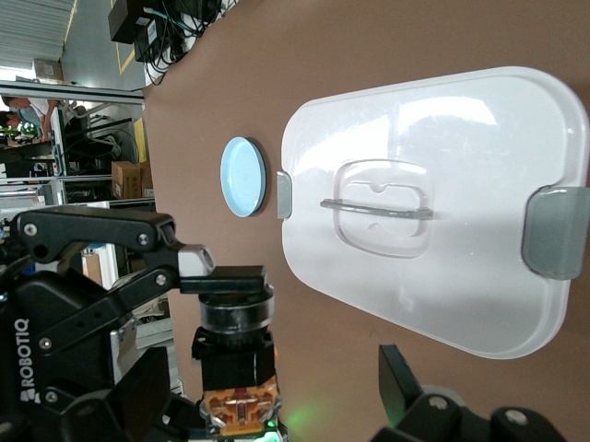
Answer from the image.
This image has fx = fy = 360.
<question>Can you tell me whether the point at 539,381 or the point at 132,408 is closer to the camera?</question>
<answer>the point at 132,408</answer>
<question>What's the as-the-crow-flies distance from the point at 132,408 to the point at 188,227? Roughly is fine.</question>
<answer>about 42 in</answer>
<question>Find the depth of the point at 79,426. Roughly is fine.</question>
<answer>about 4 in</answer>
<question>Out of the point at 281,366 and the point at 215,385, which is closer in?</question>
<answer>the point at 215,385</answer>
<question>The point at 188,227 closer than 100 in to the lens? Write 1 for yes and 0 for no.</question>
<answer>1</answer>
